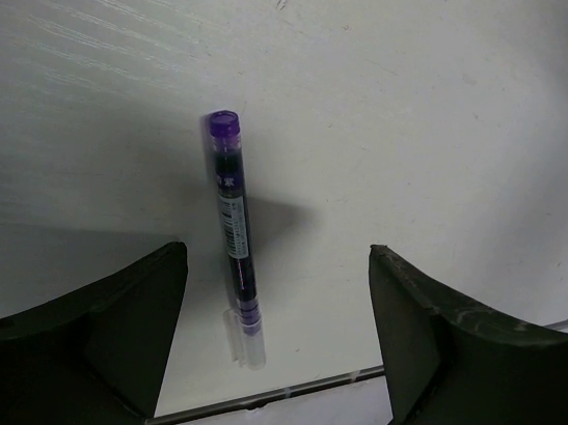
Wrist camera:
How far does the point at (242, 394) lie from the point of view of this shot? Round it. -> 24 centimetres.
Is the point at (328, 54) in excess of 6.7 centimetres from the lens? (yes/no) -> Yes.
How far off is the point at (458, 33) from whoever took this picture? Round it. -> 16 centimetres.
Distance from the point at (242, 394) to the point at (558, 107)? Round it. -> 25 centimetres.
